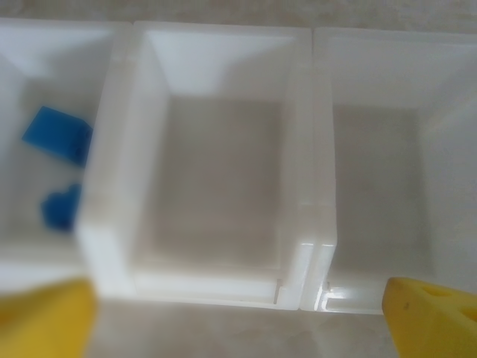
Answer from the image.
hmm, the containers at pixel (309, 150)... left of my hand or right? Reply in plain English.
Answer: Right, judging by the image.
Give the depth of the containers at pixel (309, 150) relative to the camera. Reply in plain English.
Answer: Around 16.9 centimetres.
